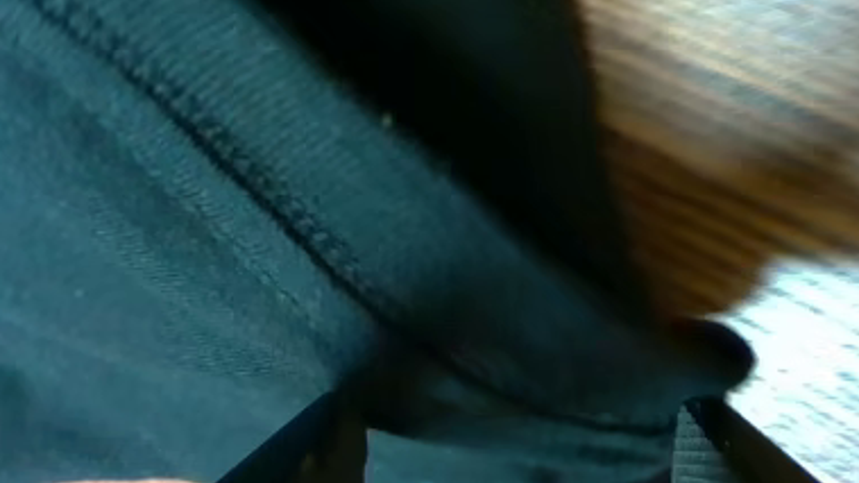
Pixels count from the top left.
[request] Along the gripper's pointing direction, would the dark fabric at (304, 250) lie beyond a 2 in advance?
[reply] no
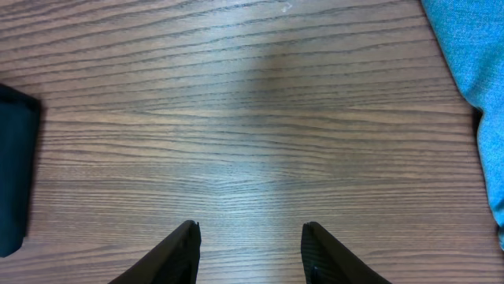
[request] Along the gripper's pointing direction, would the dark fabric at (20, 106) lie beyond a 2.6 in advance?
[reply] yes
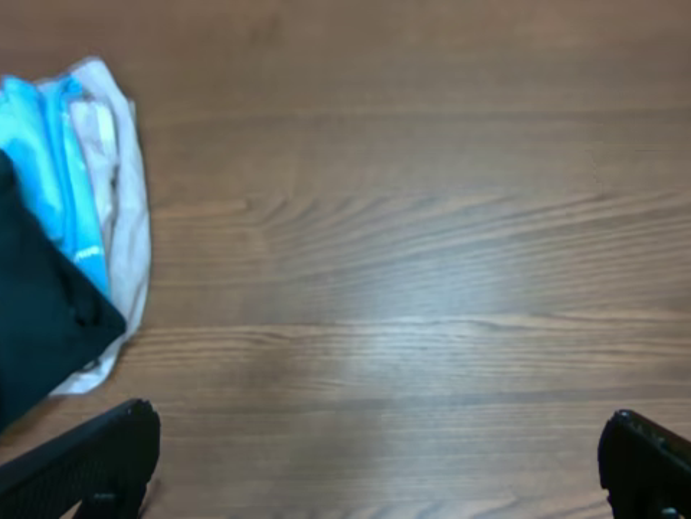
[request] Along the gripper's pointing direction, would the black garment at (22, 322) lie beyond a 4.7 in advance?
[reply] yes
